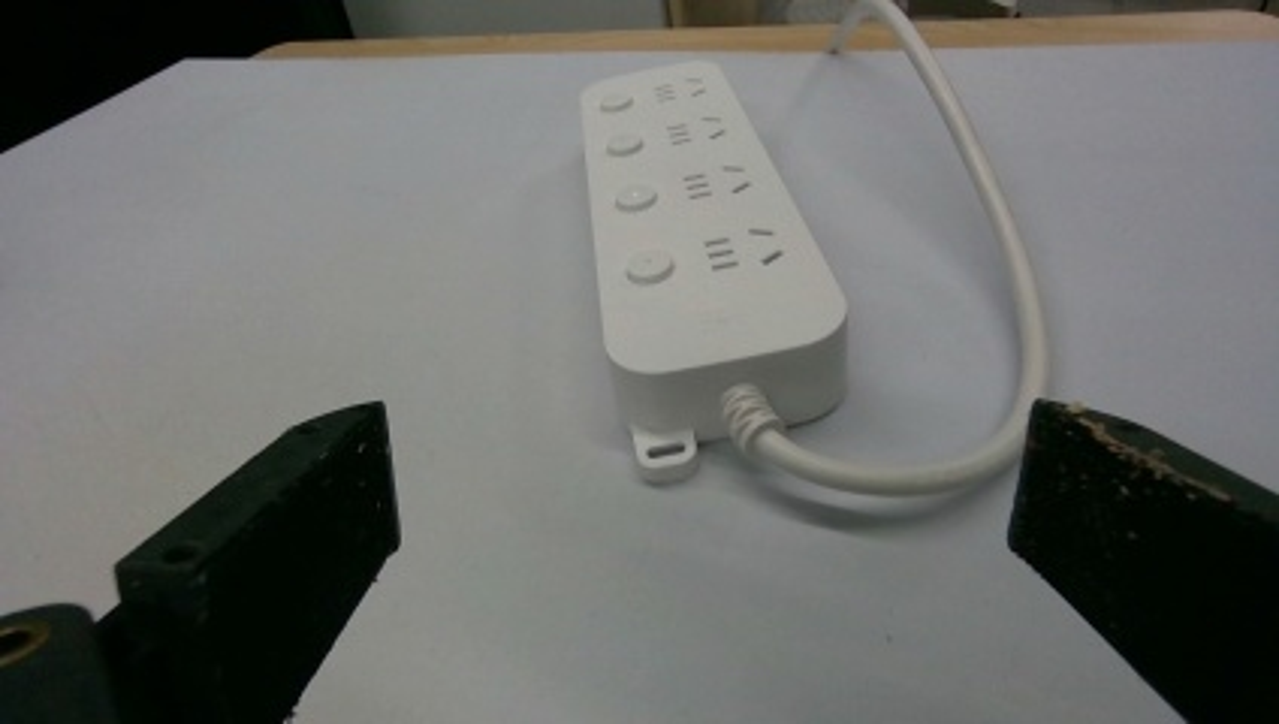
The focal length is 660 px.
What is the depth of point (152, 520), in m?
0.204
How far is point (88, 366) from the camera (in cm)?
27.1
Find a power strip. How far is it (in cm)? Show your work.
Pixel: (722, 297)
Endpoints: (599, 288), (811, 243)
Size in the image = sqrt((811 - 599)**2 + (288 - 243)**2) = 217 px
True size ~ 6.4 cm
Depth = focal length * true size / size in the image = 660 * 6.4 / 217 = 19.5 cm
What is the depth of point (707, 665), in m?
0.144
